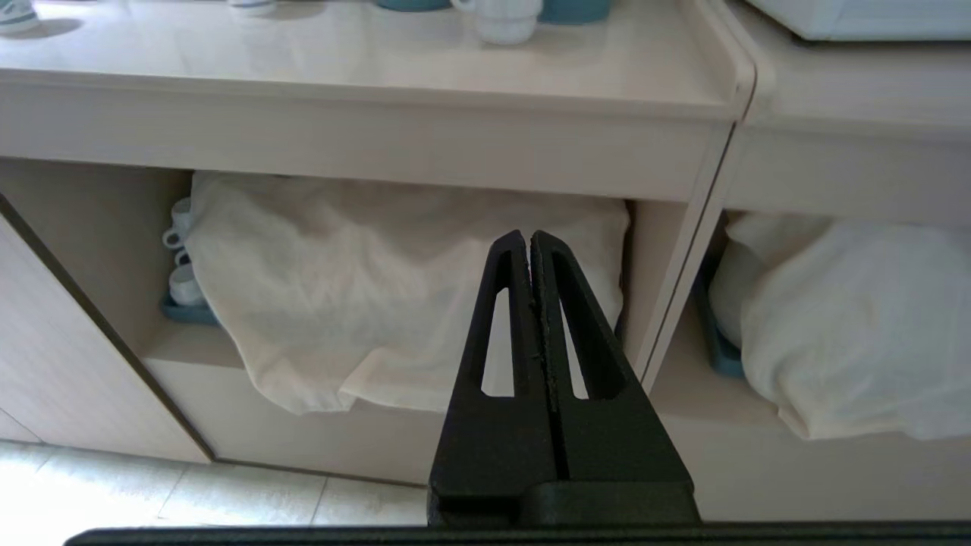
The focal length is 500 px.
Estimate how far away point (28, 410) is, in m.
0.989
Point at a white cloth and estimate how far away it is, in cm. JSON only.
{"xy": [338, 262], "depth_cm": 75.3}
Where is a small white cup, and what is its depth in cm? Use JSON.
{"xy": [183, 287], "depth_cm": 84.2}
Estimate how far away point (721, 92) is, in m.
0.418
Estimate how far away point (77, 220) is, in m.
0.696
